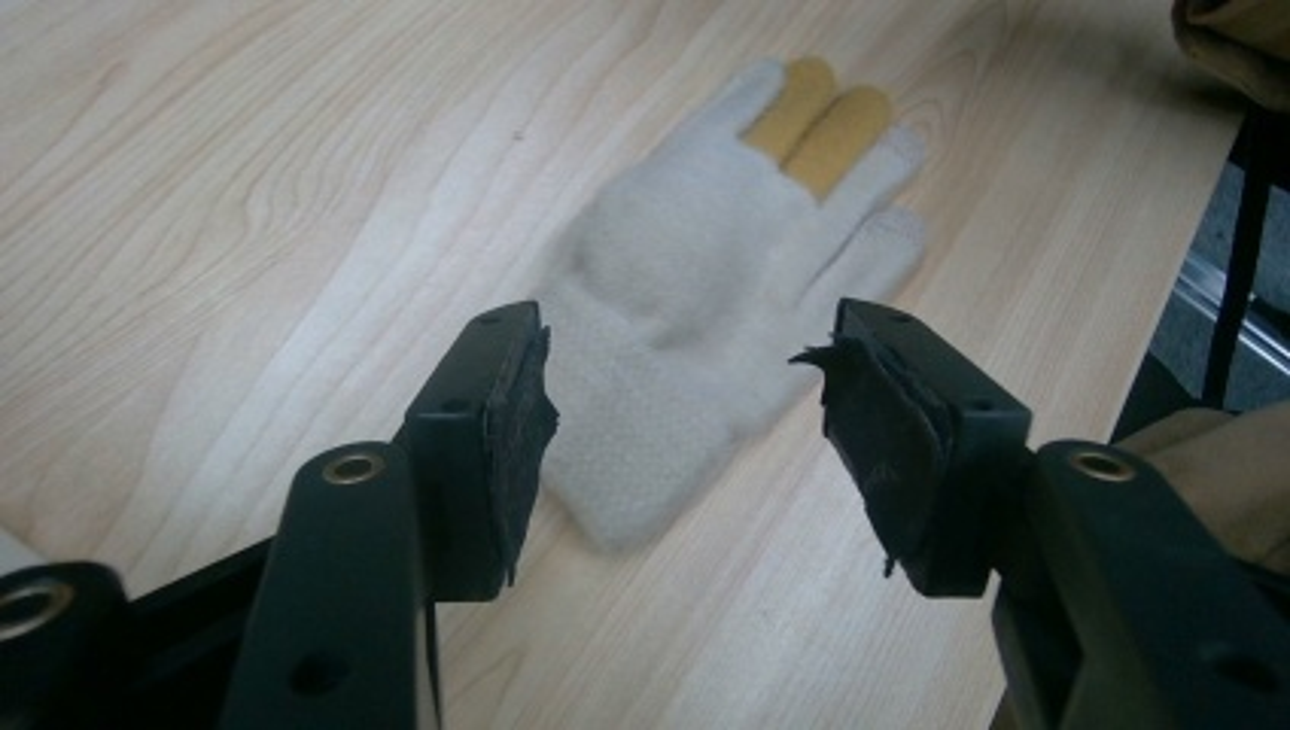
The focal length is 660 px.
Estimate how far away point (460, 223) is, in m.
0.22
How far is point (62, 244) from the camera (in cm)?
19.9
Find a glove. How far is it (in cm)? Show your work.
Location: (746, 229)
Edge pixels: (606, 187), (809, 389)
Apparent size = √((809 - 606)² + (389 - 187)²) = 286 px
Actual size ≈ 9.1 cm
Depth = focal length × actual size / apparent size = 660 × 9.1 / 286 = 21.0 cm
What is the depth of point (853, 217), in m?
0.23
